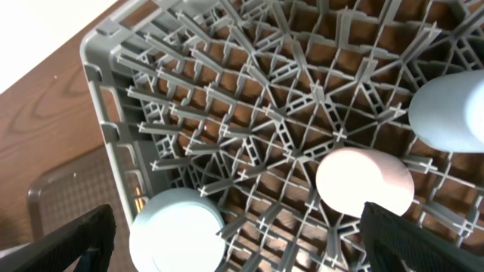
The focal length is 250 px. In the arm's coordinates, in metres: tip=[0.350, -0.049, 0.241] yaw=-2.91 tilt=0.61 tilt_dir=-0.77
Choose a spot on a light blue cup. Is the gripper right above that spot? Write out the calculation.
Light blue cup: pixel (446, 110)
Spot straight below the gripper: (305, 176)
Error right in the image ≈ 0.123 m
Error up in the image ≈ 0.064 m
Image right, in the arm's axes = (cos(yaw), sin(yaw)) = (cos(-2.91), sin(-2.91)) = (-0.973, -0.230)
Image up, in the arm's axes = (-sin(yaw), cos(yaw)) = (0.230, -0.973)
Move = error right * image right + error up * image up = 0.123 * (-0.973, -0.230) + 0.064 * (0.230, -0.973) = (-0.105, -0.091) m
Target = tip + move = (0.350, -0.049) + (-0.105, -0.091) = (0.245, -0.140) m
Length of the move = sqrt((-0.105)^2 + (-0.091)^2) = 0.139 m
Lined up (within 0.02 m)? 0.139 >= 0.02, so no
